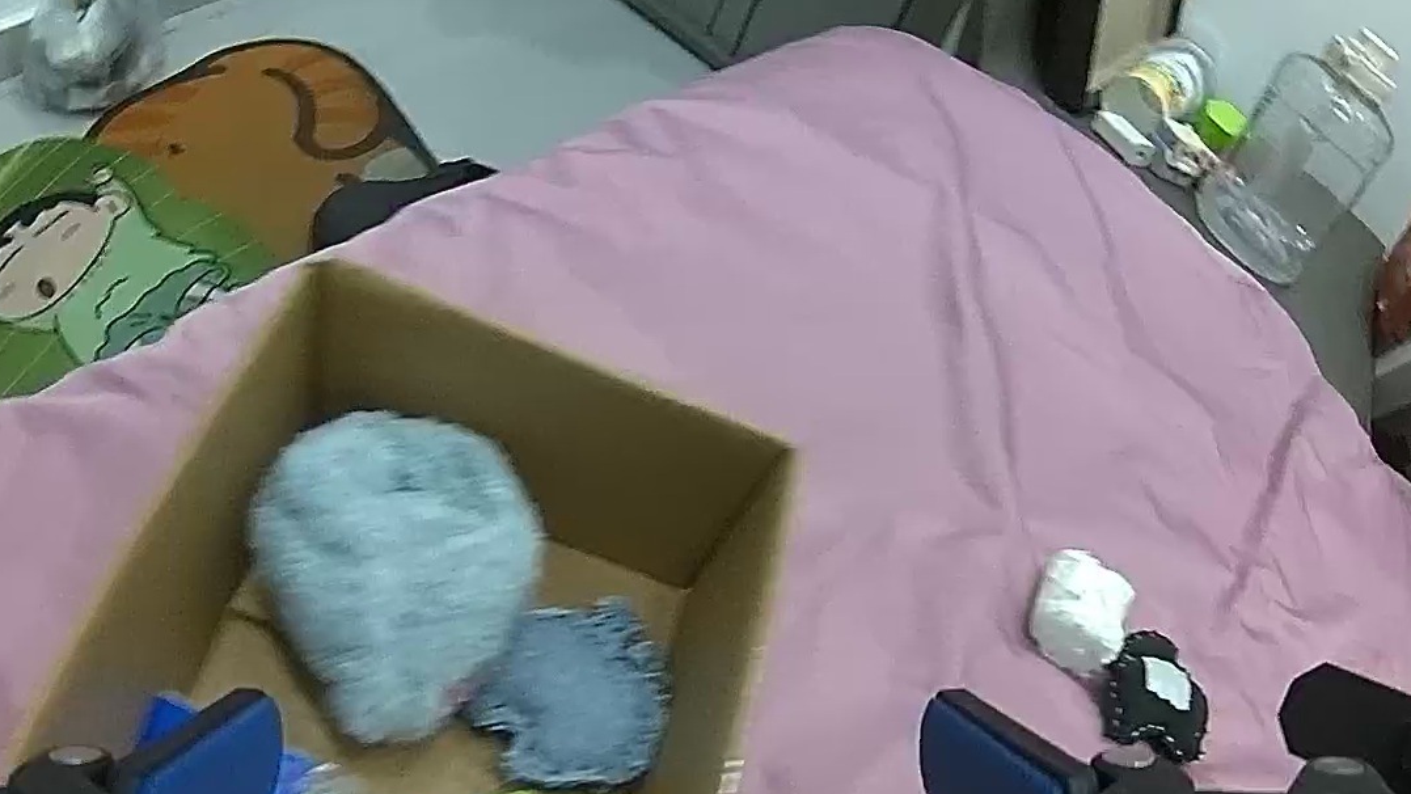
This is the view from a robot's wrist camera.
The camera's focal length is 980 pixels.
Relative to the cardboard box at column 662, row 505, is the fluffy blue plush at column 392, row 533 on the left or the right in the image?
left
Is the fluffy blue plush wider than a width of 3 centimetres? Reply YES or NO.
YES
